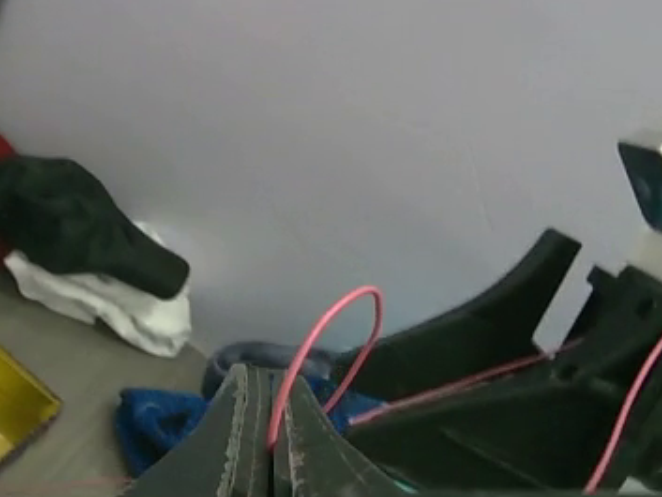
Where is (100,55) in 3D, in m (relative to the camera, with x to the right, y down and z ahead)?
(-0.255, -0.212, 0.806)

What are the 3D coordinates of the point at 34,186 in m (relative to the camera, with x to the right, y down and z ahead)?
(-0.281, -0.059, 0.684)

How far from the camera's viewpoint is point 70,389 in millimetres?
711

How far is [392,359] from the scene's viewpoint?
328mm

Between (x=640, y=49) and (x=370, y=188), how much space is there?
0.273m

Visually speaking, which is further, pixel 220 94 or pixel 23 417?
pixel 220 94

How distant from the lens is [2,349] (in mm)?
642

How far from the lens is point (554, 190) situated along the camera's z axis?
0.710 metres

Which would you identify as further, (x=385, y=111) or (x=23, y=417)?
(x=385, y=111)

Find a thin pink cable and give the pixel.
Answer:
(308, 344)

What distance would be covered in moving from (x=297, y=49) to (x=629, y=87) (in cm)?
30.6

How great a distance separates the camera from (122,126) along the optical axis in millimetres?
831

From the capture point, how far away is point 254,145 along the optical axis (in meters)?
0.789

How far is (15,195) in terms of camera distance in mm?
674

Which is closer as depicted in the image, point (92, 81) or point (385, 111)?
point (385, 111)

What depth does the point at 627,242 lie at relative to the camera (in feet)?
2.314

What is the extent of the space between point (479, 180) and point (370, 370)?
437 millimetres

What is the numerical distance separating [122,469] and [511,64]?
517mm
